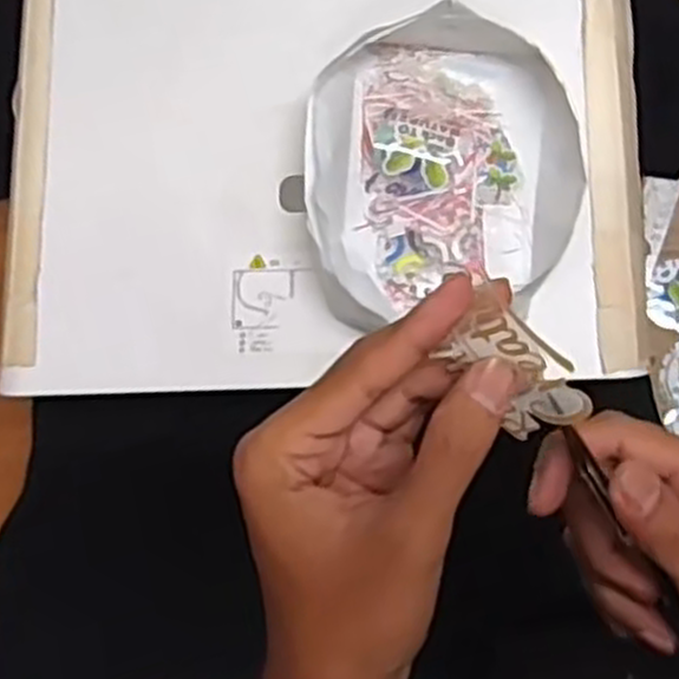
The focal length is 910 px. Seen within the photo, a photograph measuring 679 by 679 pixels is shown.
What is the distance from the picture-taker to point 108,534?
74.4cm

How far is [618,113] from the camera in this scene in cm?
55.9

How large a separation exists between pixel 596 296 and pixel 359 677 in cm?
31.5

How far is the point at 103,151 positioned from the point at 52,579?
1.096 feet

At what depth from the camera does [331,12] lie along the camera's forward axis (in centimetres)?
59.0

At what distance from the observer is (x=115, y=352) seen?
0.589 m

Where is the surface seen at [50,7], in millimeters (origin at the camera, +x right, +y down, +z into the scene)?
(-193, -223, 609)

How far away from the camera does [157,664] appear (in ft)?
2.464

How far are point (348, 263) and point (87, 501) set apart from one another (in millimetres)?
333

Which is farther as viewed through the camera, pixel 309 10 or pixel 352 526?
pixel 309 10

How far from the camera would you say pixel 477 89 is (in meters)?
0.561

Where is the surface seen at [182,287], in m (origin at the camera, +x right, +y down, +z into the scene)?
(-0.096, -0.034, 0.583)

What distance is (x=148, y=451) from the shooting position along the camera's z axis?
0.748 meters

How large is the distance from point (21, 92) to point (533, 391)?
451 mm

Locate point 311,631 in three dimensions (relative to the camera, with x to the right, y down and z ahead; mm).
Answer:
(-8, 91, 308)

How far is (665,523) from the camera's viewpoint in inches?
12.37

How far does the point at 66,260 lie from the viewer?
59.5 cm

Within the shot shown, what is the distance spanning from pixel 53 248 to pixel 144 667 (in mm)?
340

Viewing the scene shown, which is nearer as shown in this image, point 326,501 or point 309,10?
point 326,501

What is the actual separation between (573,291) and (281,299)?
18.0 cm

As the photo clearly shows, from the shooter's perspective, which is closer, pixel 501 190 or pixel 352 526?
pixel 352 526
